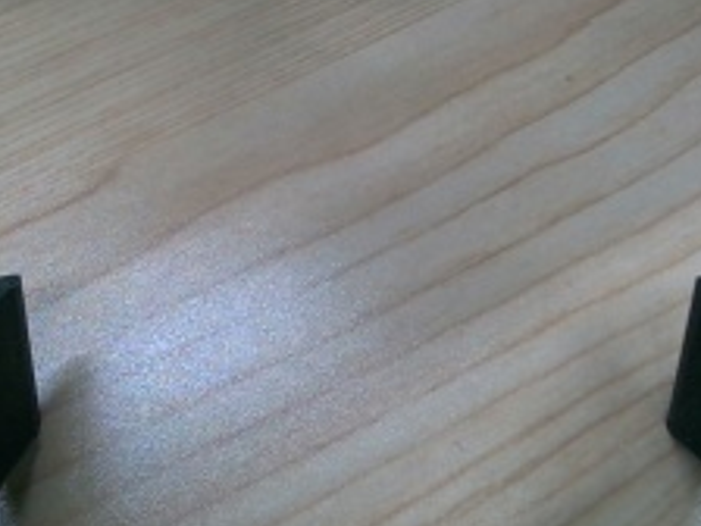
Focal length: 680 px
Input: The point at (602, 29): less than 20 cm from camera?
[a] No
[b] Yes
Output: [b] Yes
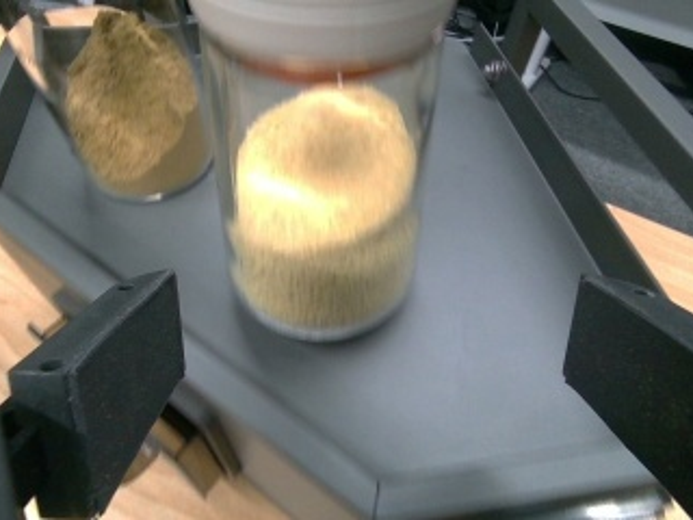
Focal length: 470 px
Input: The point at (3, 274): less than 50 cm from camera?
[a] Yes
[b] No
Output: [a] Yes
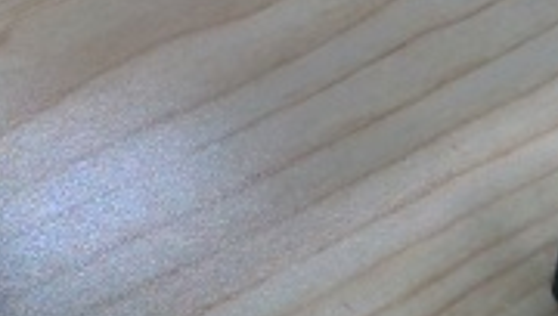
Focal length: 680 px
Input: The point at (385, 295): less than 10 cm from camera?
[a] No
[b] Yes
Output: [a] No
